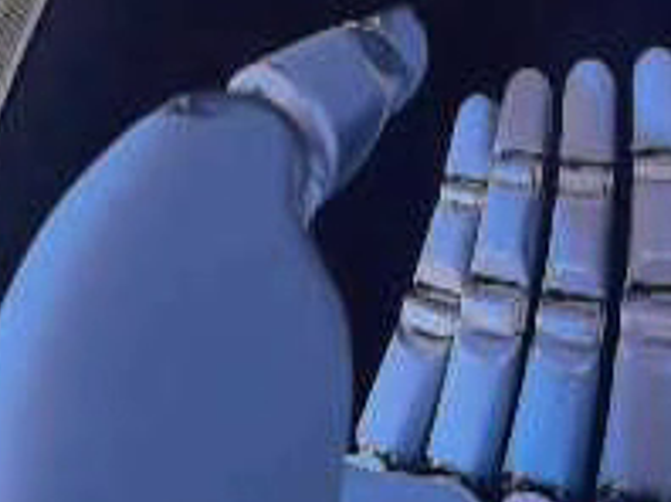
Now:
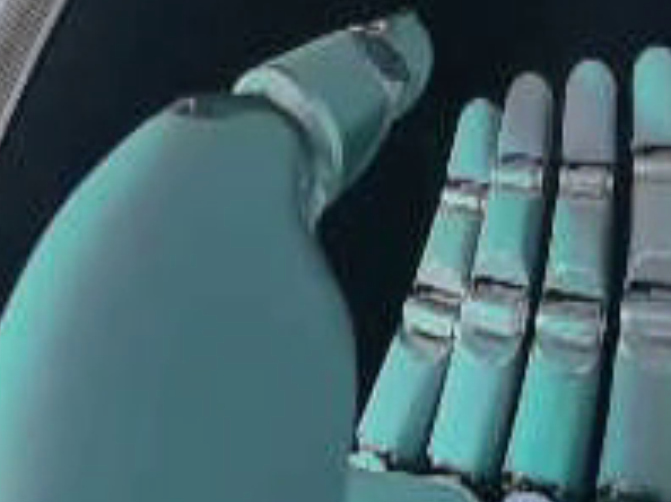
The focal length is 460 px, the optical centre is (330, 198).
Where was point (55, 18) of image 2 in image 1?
[42, 7]
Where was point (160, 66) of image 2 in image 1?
[150, 43]
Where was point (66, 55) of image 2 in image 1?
[54, 43]
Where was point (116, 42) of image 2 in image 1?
[104, 24]
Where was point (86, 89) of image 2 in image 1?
[76, 74]
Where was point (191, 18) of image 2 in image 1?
out of view
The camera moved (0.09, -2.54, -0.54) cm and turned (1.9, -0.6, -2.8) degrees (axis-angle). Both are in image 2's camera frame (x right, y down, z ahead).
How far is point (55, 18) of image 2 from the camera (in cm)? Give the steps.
Same point in image 1: (42, 7)
Lens distortion: too large to triangulate
Estimated depth ≈ 124.8 cm
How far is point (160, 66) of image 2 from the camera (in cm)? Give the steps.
Same point in image 1: (150, 43)
Lens distortion: too large to triangulate
Estimated depth ≈ 99.0 cm
